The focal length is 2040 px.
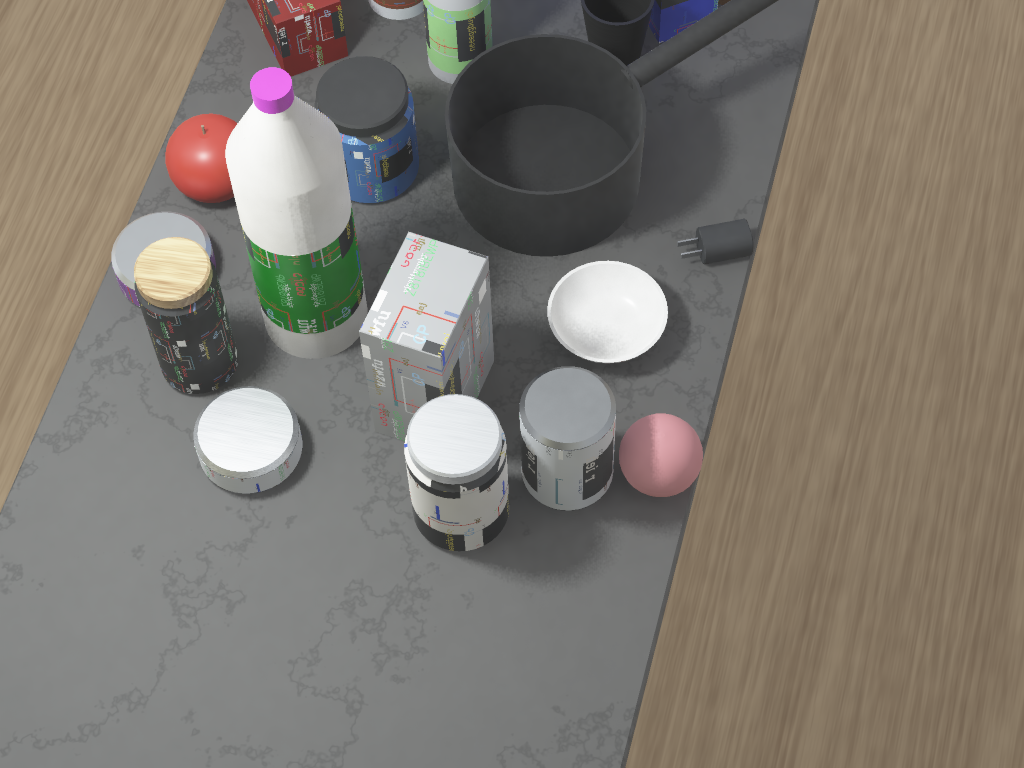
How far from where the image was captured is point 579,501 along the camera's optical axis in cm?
161.6

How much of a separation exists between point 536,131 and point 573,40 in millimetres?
100

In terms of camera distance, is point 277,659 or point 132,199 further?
point 132,199

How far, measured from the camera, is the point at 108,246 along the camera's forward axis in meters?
2.874

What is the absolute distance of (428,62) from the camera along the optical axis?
186.6 centimetres

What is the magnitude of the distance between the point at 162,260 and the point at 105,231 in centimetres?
134.2

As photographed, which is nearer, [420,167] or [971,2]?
[420,167]

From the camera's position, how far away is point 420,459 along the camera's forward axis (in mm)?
1514

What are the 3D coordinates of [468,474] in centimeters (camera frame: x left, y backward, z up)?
(3.2, -150.8, -6.7)

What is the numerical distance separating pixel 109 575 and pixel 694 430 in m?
0.478

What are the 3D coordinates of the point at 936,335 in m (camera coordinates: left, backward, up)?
(-0.578, -2.772, 0.066)

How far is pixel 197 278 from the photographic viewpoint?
1576mm

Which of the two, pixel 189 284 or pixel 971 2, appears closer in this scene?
pixel 189 284

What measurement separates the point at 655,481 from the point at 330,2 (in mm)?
540

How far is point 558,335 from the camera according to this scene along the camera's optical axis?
1.684 metres

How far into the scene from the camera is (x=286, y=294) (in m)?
1.626

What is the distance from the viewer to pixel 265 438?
1.632 metres
